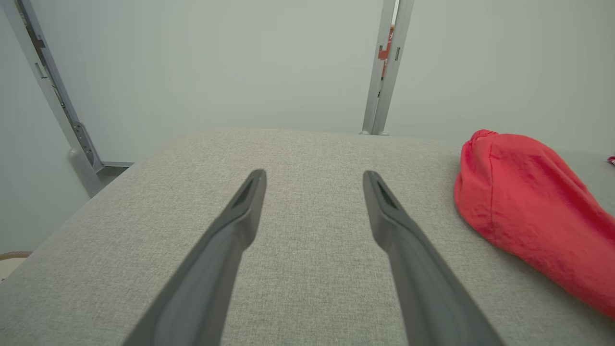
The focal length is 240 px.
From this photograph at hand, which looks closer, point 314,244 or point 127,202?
point 314,244

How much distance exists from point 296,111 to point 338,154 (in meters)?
0.418

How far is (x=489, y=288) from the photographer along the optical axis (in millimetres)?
198

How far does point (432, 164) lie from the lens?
0.361 metres

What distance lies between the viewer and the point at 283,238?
234 millimetres

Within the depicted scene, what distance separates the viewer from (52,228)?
1.772 ft

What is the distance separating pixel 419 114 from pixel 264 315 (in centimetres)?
74.8

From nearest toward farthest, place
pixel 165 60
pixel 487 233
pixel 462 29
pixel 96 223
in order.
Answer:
pixel 487 233, pixel 96 223, pixel 462 29, pixel 165 60

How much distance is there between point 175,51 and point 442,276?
2.650 feet

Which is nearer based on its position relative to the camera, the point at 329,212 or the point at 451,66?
the point at 329,212

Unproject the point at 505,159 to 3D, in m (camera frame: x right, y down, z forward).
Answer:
(0.225, -0.008, 0.260)

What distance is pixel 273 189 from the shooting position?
29.6 centimetres

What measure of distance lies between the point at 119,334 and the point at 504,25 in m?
0.953

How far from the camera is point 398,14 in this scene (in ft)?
2.001

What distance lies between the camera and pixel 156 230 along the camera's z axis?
0.241m

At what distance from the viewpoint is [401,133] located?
0.784 meters

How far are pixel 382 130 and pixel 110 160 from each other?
98.6cm

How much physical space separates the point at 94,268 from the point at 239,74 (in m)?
0.610

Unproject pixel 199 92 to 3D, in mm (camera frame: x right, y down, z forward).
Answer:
(-334, -229, 716)

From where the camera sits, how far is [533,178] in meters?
0.237

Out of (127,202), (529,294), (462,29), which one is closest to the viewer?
(529,294)

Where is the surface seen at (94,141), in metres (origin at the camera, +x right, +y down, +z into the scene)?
(-0.758, -0.088, 0.802)

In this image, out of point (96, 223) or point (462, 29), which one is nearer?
point (96, 223)
